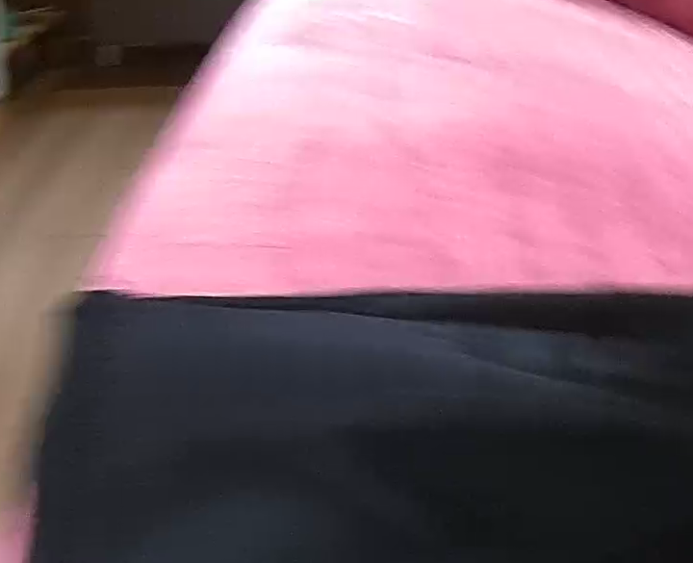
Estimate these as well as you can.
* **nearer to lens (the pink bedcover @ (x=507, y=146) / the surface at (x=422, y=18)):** The pink bedcover @ (x=507, y=146)
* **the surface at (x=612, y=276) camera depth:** 31.6 cm
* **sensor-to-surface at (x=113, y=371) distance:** 22.2 cm
